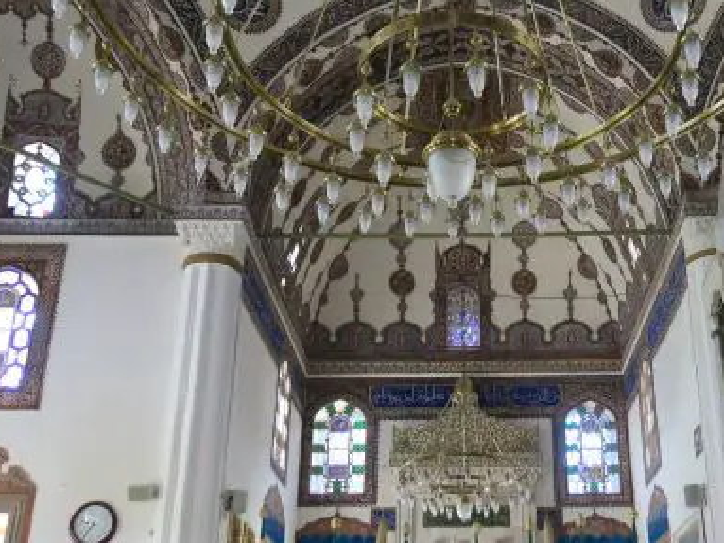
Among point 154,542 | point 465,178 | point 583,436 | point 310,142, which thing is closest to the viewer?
point 465,178

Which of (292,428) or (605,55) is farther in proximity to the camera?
(292,428)

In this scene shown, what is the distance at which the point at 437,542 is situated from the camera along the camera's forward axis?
11.7 m

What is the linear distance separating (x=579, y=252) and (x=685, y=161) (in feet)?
13.2

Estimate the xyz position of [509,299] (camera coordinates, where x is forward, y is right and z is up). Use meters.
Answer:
(12.94, 2.00, -0.38)

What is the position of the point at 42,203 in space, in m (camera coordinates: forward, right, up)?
(10.23, -3.20, 0.67)

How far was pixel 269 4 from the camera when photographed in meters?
9.10

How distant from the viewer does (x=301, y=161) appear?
532cm

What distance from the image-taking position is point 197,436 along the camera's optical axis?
8.36 m

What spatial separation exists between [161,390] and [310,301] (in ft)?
12.8

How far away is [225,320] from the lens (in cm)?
887

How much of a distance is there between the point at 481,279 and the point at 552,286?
38.7 inches

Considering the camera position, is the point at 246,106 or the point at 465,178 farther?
the point at 246,106

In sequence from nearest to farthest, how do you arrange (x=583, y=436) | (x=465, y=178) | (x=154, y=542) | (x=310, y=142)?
(x=465, y=178), (x=154, y=542), (x=310, y=142), (x=583, y=436)

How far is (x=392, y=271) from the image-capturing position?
517 inches

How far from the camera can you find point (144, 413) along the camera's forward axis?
9075 millimetres

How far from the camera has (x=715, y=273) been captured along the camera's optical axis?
26.3 feet

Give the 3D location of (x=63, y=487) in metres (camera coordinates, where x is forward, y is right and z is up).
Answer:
(8.88, -2.65, -1.93)

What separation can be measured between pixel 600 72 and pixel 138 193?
4729mm

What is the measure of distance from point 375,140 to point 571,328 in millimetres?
3668

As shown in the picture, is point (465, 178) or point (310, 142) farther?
point (310, 142)

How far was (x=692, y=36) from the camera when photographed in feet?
14.2

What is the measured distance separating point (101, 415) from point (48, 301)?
134cm
